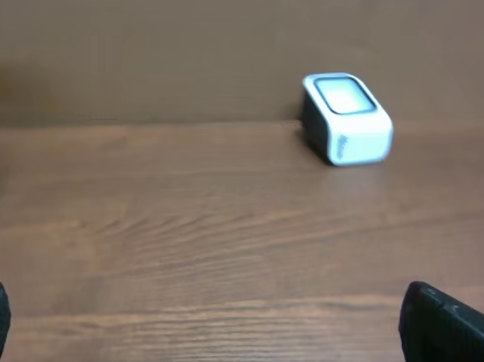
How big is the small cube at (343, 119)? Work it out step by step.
Actual size ≈ 11.4 cm
Endpoints: (302, 119), (389, 119)
Size in pixels = 389 - 302 = 87 px
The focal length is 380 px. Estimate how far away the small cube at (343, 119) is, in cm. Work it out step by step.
Depth = focal length × actual size / size in pixels = 380 × 11.4 / 87 = 49.8 cm
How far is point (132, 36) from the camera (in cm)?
55.8
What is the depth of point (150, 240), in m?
0.371
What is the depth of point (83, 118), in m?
0.612
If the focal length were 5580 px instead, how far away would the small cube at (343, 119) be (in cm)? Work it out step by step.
Depth = focal length × actual size / size in pixels = 5580 × 11.4 / 87 = 731.2 cm
